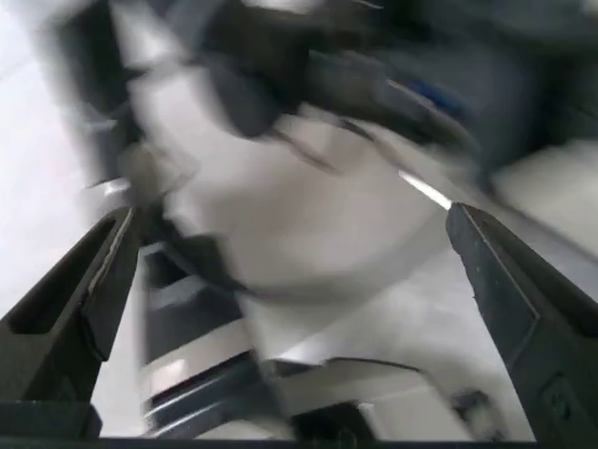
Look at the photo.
Query: camera to pixel (364, 344) distance pls
Say it as you would aloud.
Result: ninety-one centimetres
Query: camera to pixel (60, 241) distance pls
Say it as you would aloud.
Result: eighty-one centimetres
Query: camera to pixel (356, 162) distance pls
Say it as you would aloud.
Result: seventy-seven centimetres
Query: camera to pixel (330, 270) distance pls
Say it as you would aloud.
Result: ninety centimetres
